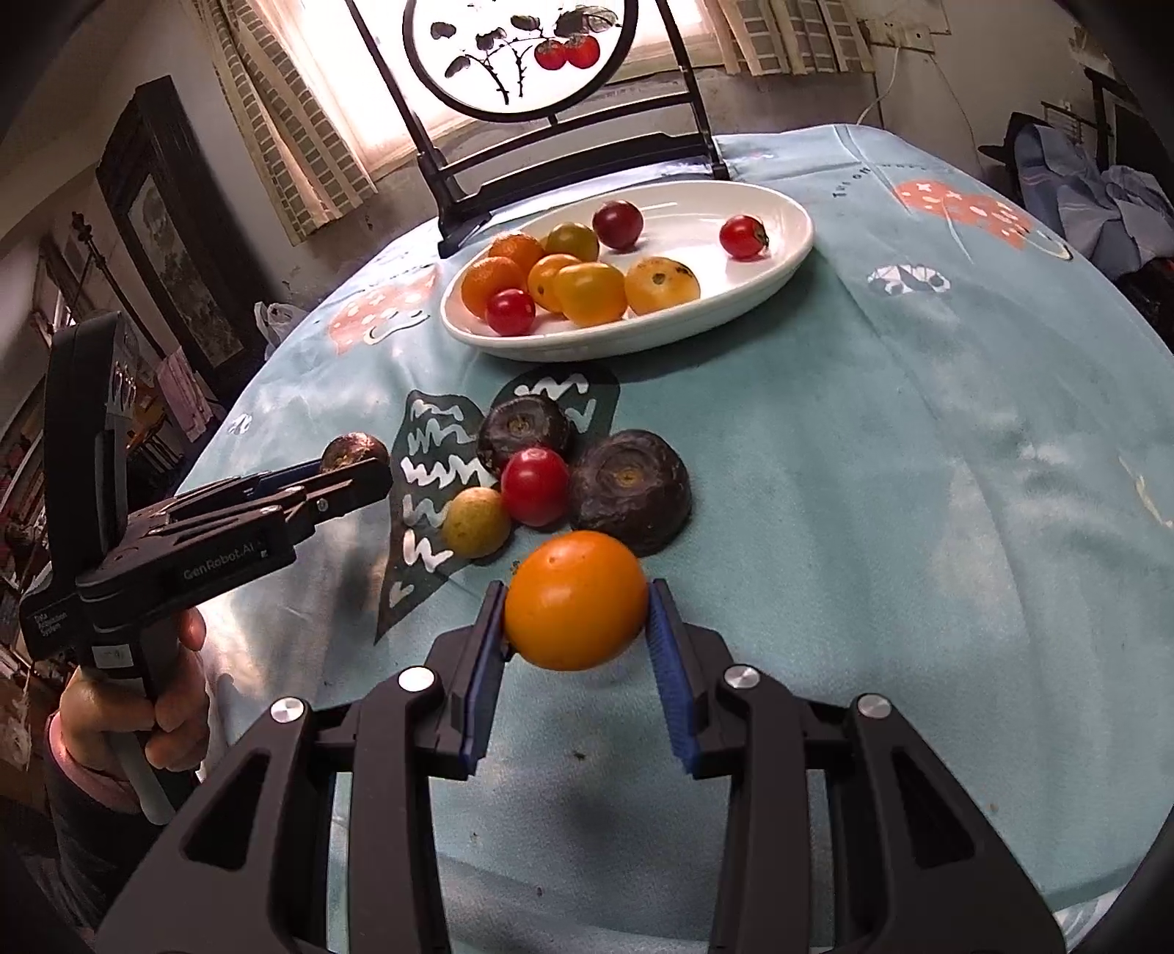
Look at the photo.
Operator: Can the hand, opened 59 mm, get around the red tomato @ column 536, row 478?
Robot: yes
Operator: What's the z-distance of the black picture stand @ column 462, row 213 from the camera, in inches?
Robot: 20.3
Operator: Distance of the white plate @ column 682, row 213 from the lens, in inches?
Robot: 12.5
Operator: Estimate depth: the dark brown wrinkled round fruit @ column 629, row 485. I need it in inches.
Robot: 6.0
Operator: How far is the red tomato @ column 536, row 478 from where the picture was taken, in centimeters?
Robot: 16.4
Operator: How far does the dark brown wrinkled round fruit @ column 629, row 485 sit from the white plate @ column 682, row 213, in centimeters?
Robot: 28.3
